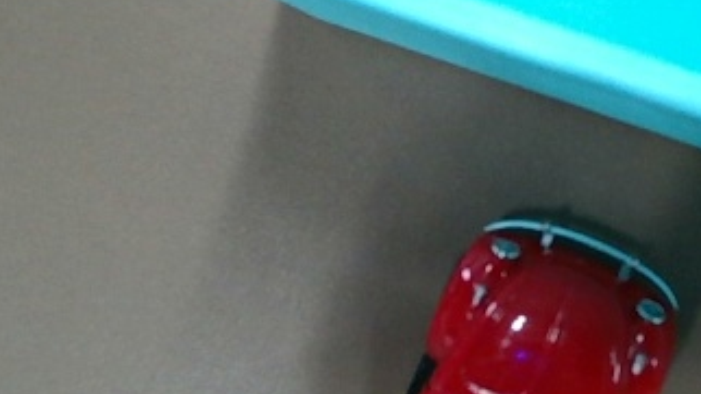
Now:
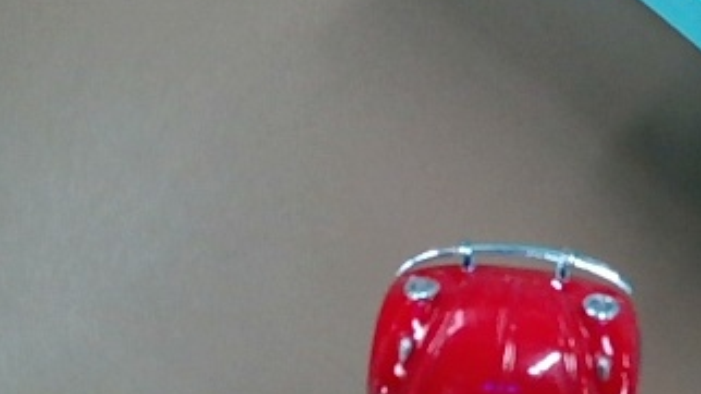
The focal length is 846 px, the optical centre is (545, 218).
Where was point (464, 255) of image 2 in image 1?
moved
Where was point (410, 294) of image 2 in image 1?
moved
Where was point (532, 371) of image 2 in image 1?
moved
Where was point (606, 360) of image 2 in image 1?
moved
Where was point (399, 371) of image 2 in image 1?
moved
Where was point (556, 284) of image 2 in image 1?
moved
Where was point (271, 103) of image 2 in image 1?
out of view
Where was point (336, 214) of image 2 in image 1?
out of view
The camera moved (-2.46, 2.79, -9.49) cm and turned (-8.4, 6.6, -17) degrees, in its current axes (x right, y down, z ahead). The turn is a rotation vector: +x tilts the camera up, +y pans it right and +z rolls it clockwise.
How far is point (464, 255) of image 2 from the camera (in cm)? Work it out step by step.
Same point in image 1: it moved, so can't triangulate
Depth by eye: about 14.9 cm
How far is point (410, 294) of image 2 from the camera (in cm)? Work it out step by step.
Same point in image 1: it moved, so can't triangulate
Depth by eye: about 13.7 cm
